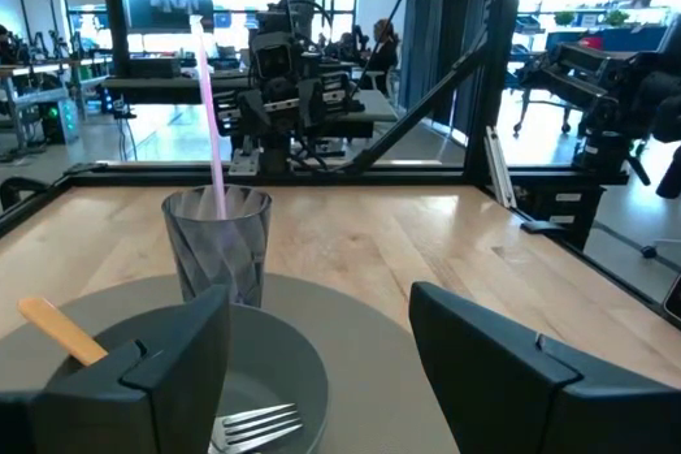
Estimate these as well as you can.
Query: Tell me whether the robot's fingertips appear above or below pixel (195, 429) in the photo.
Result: above
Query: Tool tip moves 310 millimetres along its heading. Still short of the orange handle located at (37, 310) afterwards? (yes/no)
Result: no
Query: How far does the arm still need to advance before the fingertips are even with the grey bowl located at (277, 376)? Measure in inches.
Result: 5.7 inches
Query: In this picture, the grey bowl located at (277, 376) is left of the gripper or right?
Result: left
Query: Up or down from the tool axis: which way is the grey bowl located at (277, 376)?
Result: down
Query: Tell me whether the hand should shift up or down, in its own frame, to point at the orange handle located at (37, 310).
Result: down
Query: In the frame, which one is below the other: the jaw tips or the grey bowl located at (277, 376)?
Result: the grey bowl located at (277, 376)
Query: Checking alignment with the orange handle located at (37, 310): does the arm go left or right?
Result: left
